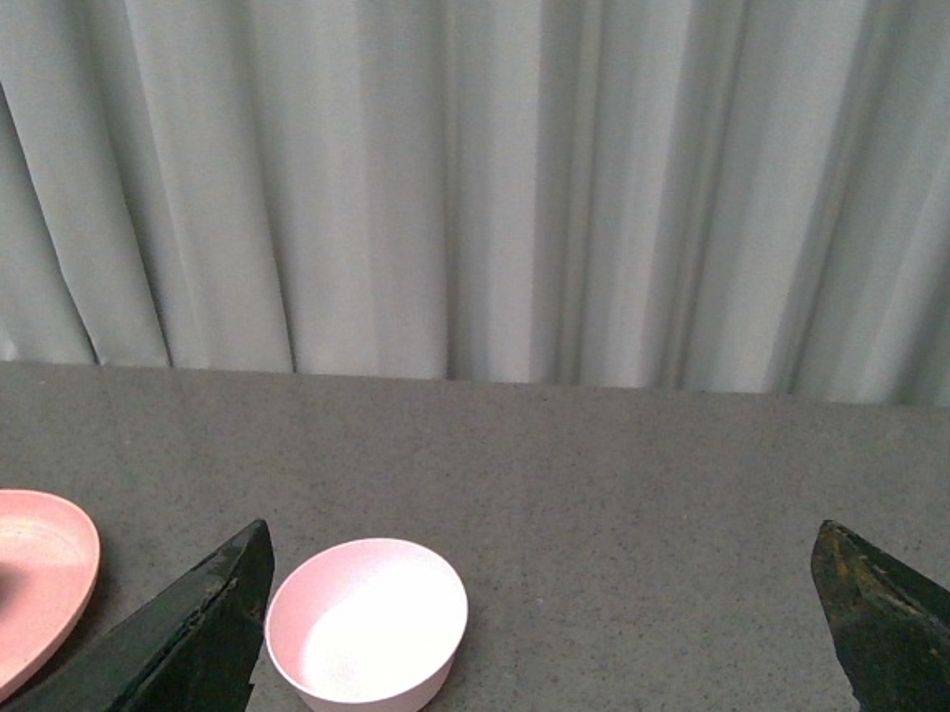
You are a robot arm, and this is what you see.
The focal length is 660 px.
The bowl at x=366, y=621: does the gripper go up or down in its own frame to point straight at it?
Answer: down
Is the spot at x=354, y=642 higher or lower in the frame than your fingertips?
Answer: lower
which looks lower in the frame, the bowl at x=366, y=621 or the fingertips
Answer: the bowl at x=366, y=621
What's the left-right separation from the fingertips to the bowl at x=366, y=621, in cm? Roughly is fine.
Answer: left by 8
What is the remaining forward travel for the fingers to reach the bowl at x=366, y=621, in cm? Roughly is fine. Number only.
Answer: 23
